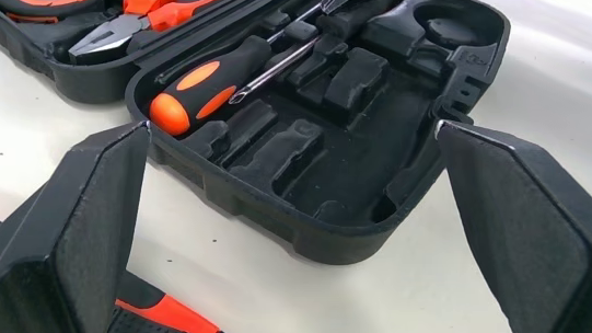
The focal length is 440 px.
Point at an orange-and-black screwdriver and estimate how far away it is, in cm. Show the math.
Position in the image: (212, 79)
Endpoints: (210, 59), (235, 90)
Span in pixels = sqrt((235 - 210)**2 + (90 - 59)**2) = 40 px
Physical span ~ 2.1 cm
Depth = focal length * physical span / span in pixels = 440 * 2.1 / 40 = 23.1 cm
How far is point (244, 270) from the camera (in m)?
0.17
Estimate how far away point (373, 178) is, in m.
0.20
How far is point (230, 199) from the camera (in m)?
0.17
